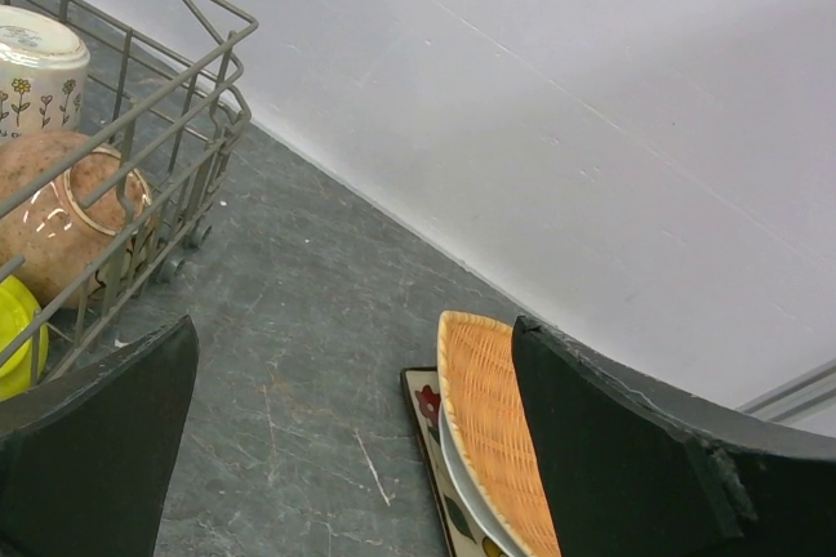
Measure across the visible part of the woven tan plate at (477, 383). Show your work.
True size ≈ 18.4 cm
Edge pixels: (466, 314), (515, 540)
Size in the image = sqrt((515 - 466)^2 + (540 - 314)^2) = 231 px
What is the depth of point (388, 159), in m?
0.697
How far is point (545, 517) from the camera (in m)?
0.463
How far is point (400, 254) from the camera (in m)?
0.668
